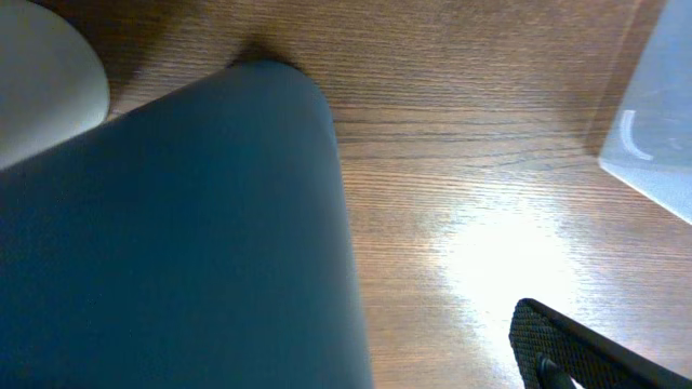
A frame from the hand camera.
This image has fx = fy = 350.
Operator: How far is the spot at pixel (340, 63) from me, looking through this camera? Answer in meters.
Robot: The spot at pixel (340, 63) sits about 0.181 m away.
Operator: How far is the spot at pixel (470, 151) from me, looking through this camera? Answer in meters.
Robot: The spot at pixel (470, 151) sits about 0.207 m away.
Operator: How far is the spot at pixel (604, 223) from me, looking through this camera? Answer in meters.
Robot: The spot at pixel (604, 223) sits about 0.237 m away.
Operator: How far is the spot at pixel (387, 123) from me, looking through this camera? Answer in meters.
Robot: The spot at pixel (387, 123) sits about 0.196 m away.
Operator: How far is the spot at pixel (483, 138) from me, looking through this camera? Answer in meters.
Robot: The spot at pixel (483, 138) sits about 0.204 m away.
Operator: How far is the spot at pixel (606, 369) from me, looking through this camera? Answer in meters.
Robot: The spot at pixel (606, 369) sits about 0.062 m away.
